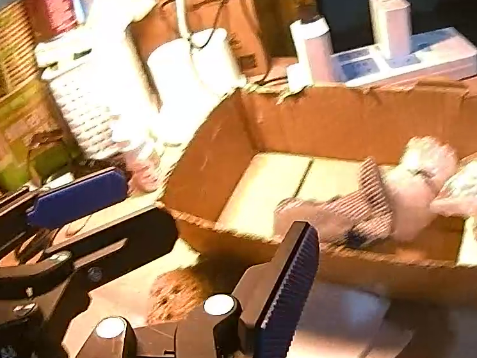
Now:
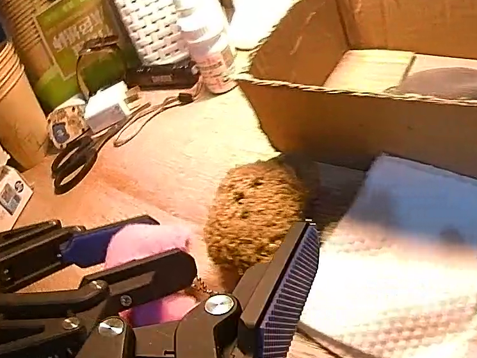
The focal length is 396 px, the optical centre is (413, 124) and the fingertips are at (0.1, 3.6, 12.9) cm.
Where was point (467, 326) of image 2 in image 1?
out of view
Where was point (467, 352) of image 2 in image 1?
out of view
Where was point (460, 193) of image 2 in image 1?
[335, 299]
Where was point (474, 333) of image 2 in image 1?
out of view
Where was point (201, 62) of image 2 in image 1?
[131, 166]
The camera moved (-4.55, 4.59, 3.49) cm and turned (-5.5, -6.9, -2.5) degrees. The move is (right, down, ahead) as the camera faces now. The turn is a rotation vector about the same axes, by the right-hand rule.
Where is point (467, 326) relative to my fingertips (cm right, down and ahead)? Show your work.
Same point in image 1: out of view, so can't triangulate
Estimated depth ≈ 14.1 cm
Right of the camera ≈ 2.2 cm
Down from the camera ≈ 8.0 cm
From the fingertips = (right, down, depth) - fingertips = (2.2, 8.0, 14.1) - (0.1, 3.6, 12.9) = (2.1, 4.4, 1.2) cm
Is that point where the fingertips would close? no
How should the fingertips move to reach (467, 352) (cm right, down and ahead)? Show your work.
Same point in image 1: out of view, so can't triangulate
Estimated depth ≈ 12.8 cm
Right of the camera ≈ 2.0 cm
Down from the camera ≈ 8.4 cm
From the fingertips = (right, down, depth) - fingertips = (2.0, 8.4, 12.8) - (0.1, 3.6, 12.9) = (1.9, 4.8, -0.1) cm
Is that point where the fingertips would close? no
